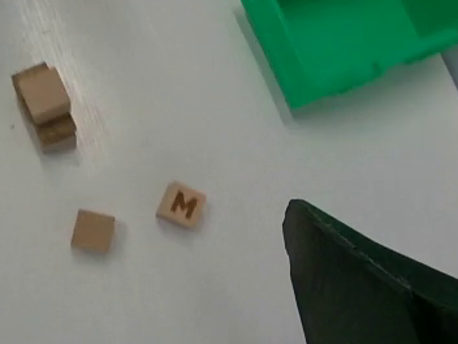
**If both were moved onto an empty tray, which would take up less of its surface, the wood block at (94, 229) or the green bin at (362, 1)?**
The wood block.

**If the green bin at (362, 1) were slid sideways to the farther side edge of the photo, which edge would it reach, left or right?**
Left.

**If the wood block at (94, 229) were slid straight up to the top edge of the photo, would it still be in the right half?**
No.

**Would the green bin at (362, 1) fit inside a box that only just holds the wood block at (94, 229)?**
No.

